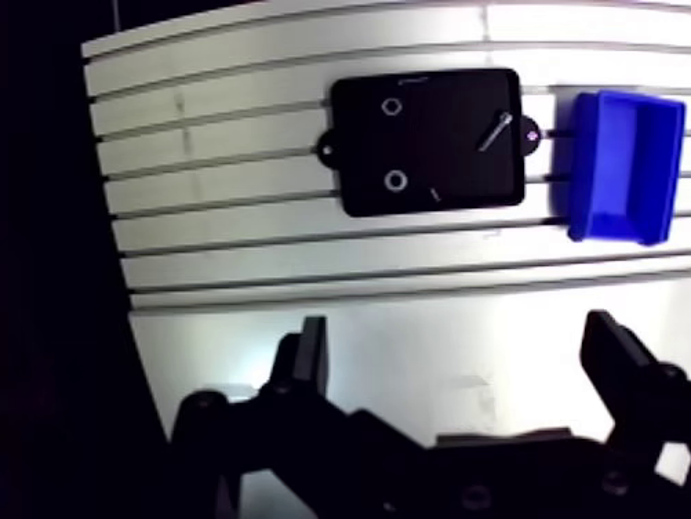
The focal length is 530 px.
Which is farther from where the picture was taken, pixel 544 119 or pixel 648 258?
pixel 648 258

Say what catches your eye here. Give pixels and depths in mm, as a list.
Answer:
- counter [266, 249]: 615 mm
- blue bin [625, 167]: 540 mm
- black tray [451, 118]: 538 mm

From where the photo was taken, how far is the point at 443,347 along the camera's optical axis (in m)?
0.63

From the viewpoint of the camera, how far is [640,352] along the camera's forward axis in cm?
13.3

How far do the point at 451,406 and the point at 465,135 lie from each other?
1.109 feet

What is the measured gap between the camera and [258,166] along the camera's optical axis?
1.916 ft

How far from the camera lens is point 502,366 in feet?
2.06

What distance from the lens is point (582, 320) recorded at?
59.8cm

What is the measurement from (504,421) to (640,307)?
0.23 m

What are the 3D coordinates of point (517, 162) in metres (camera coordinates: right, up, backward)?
(0.185, 0.105, -0.543)

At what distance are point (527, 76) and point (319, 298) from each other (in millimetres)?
348

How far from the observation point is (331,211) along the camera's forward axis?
0.59 metres

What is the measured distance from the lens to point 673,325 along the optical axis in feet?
1.93

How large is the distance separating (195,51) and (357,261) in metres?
0.31

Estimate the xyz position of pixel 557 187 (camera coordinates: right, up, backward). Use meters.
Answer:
(0.238, 0.082, -0.559)

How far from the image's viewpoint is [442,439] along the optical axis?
67.1 cm

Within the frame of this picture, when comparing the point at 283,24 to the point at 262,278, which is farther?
the point at 262,278

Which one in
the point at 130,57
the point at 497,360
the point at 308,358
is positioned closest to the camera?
the point at 308,358
